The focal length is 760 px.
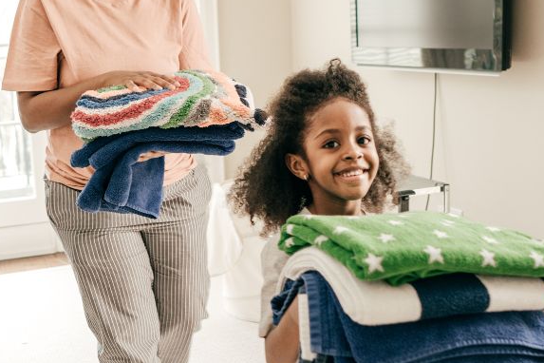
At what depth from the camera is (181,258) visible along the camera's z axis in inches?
67.8

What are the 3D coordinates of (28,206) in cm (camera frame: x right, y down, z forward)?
(-131, 13, 401)

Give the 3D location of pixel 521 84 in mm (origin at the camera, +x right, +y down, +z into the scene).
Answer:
(884, -347, 2748)

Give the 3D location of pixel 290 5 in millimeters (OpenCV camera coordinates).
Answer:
(108, -1027, 4412)

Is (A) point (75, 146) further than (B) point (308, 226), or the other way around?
(A) point (75, 146)

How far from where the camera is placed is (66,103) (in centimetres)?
151

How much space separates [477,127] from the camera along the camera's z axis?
3013 mm

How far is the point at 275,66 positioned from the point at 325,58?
410 millimetres

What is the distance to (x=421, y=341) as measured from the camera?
2.46ft

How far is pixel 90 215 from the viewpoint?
1579mm

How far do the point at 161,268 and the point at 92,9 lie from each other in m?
0.59

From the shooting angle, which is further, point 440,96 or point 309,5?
point 309,5

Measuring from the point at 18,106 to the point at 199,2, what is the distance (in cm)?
273

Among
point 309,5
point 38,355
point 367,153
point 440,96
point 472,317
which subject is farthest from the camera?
point 309,5

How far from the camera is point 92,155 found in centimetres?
134

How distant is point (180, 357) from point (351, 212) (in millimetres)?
802

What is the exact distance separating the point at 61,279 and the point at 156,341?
79.7 inches

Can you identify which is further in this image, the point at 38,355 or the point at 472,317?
the point at 38,355

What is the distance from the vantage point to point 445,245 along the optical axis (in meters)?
0.76

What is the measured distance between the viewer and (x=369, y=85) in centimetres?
368

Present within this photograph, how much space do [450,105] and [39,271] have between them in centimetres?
211

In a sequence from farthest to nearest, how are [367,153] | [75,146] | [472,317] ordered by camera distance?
[75,146]
[367,153]
[472,317]

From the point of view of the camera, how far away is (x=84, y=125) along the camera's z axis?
1.31m
